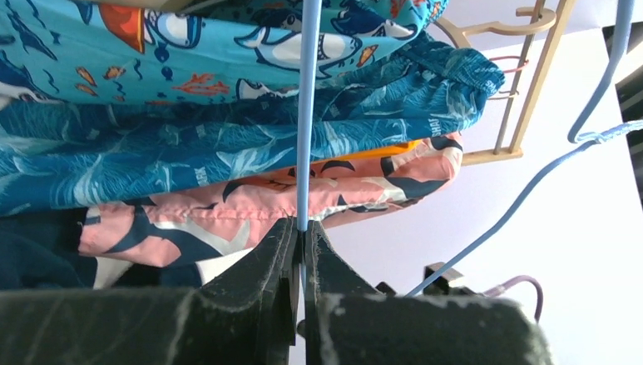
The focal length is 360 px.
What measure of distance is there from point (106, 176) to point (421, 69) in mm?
325

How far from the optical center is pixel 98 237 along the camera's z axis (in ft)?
1.02

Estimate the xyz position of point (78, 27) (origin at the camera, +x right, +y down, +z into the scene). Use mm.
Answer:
(-156, -99, 226)

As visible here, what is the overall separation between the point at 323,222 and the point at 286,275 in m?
0.32

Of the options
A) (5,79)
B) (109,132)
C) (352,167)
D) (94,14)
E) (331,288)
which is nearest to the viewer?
(331,288)

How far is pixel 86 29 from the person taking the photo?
0.23 metres

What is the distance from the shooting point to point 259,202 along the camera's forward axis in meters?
0.37

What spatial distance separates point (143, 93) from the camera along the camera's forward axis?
0.29 meters

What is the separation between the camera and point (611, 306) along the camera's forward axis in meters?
0.80

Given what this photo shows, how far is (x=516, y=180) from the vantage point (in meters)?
0.86

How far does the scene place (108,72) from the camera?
26.0cm

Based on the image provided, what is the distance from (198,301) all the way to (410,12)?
11.11 inches

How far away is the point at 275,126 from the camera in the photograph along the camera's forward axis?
34.1 cm

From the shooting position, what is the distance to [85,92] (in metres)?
0.29

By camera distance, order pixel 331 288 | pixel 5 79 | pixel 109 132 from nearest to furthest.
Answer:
pixel 331 288
pixel 5 79
pixel 109 132

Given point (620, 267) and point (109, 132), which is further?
point (620, 267)

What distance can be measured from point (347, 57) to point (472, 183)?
711 millimetres

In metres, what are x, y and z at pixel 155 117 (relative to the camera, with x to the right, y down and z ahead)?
(-0.183, -0.071, 0.391)

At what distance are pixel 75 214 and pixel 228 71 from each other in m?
0.19

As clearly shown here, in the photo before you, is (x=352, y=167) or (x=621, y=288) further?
(x=621, y=288)

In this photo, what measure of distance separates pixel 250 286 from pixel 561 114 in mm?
1015

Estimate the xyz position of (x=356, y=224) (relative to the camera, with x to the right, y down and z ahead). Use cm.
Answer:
(8.6, 10.4, 89.7)

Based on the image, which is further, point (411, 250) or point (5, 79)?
point (411, 250)
